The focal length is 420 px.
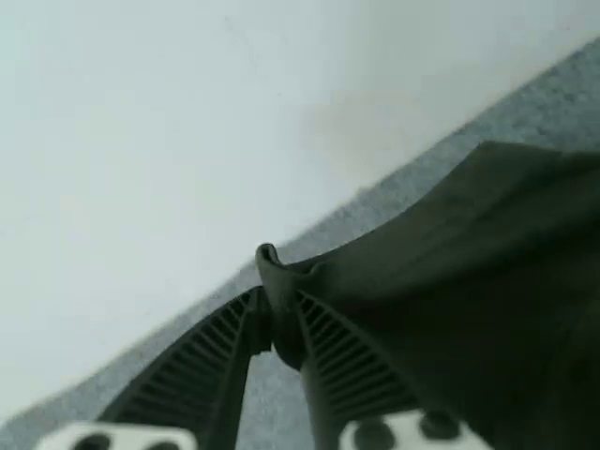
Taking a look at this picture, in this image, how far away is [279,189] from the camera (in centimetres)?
34.9

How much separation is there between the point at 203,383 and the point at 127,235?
0.302 metres

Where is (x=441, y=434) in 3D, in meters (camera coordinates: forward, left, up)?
(0.073, -0.025, -0.036)

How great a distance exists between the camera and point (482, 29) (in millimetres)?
295

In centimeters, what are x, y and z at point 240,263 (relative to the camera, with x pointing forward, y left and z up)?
(38.5, 5.3, -3.4)

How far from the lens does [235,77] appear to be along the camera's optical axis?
0.975 feet

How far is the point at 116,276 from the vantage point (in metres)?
0.386

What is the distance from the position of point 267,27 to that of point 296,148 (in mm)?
88

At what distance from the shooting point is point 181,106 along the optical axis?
30.8cm

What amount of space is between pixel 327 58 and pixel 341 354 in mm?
244

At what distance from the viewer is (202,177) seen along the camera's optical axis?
0.339 meters

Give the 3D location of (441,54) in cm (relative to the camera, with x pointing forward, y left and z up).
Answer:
(29.9, -10.0, 12.0)

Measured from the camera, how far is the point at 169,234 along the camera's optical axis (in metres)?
0.367

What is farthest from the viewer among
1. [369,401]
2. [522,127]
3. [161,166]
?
[161,166]

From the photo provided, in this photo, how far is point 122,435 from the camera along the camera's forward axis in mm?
71

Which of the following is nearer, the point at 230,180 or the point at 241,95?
the point at 241,95

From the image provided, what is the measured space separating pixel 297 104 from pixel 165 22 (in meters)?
0.102

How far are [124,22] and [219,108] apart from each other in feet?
0.261

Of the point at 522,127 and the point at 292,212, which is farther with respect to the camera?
the point at 292,212

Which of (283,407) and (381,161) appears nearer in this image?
(283,407)

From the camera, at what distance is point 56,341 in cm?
42.3

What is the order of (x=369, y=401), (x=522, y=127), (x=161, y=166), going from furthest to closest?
(x=161, y=166) > (x=522, y=127) > (x=369, y=401)

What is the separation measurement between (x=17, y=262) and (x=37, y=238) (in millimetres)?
32
